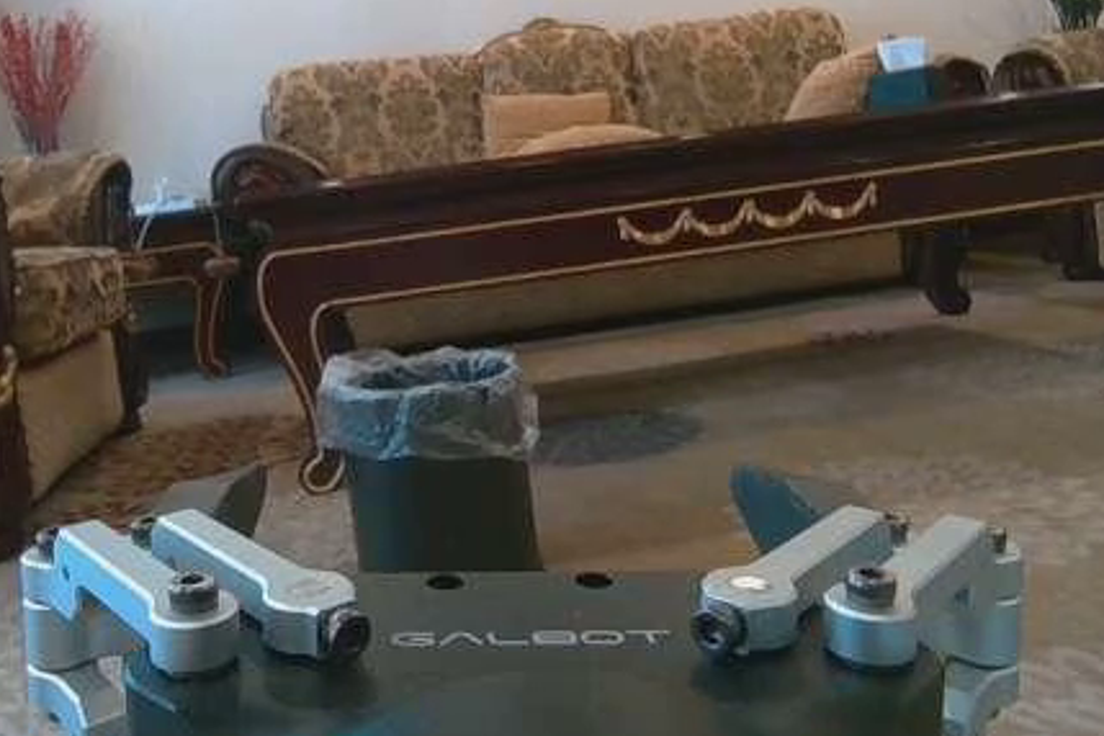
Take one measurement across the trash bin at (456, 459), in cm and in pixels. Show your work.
True size ≈ 20.5 cm
Opposite edges: (346, 462), (526, 458)
Size in the image = √((526 − 346)² + (462 − 458)²) = 180 px
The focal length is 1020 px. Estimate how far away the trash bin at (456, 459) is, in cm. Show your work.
Distance from the camera = focal length × true size / size in the image = 1020 × 20.5 / 180 = 116.2 cm
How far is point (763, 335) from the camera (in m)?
2.554
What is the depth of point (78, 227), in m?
2.224
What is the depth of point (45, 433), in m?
1.795
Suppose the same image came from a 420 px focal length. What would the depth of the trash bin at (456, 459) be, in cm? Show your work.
Distance from the camera = focal length × true size / size in the image = 420 × 20.5 / 180 = 47.8 cm
